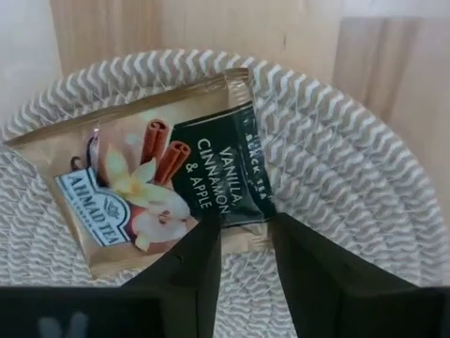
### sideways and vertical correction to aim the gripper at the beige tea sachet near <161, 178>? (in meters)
left: 0.029, up: 0.019

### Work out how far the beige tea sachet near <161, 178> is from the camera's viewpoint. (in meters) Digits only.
0.099

